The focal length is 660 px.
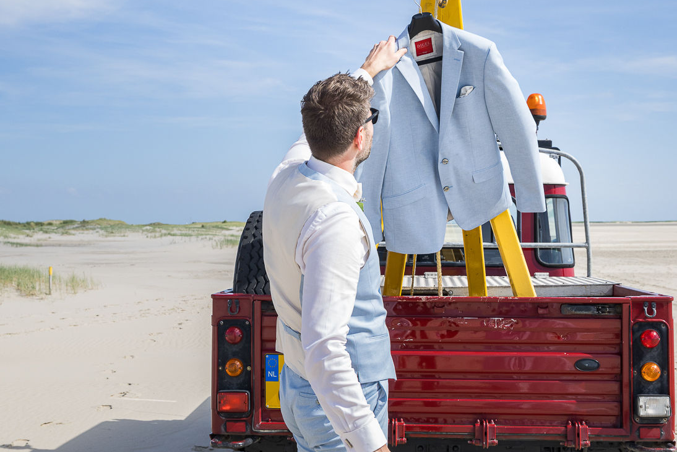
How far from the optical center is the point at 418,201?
3545mm

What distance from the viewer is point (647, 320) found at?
2.95 metres

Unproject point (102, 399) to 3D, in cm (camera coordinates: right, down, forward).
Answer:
(-252, 185, 706)

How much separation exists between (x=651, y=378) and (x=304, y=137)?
190 cm

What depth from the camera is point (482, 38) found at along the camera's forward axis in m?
3.50

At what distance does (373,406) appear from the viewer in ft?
6.59

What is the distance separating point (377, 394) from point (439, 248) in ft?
5.24

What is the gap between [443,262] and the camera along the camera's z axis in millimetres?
5629

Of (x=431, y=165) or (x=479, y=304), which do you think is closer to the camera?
(x=479, y=304)

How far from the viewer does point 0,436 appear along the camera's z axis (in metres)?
5.85

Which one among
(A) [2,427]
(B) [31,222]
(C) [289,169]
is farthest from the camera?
(B) [31,222]

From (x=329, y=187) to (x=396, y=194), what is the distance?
5.51 ft

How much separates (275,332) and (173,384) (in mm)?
5032

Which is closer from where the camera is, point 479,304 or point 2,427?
point 479,304

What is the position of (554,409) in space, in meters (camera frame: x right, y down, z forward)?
(0.98, 0.83, 2.97)

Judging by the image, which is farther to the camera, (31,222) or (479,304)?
(31,222)

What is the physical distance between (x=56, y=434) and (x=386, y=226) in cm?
406

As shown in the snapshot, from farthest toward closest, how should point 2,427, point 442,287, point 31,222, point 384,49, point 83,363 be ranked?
point 31,222
point 83,363
point 2,427
point 442,287
point 384,49

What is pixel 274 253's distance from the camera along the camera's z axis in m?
2.01

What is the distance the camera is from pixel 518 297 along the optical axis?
3.04m

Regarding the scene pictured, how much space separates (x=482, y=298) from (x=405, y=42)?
5.01 feet

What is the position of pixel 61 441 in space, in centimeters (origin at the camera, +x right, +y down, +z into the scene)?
(-239, 186, 571)

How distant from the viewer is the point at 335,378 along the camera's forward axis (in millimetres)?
1747
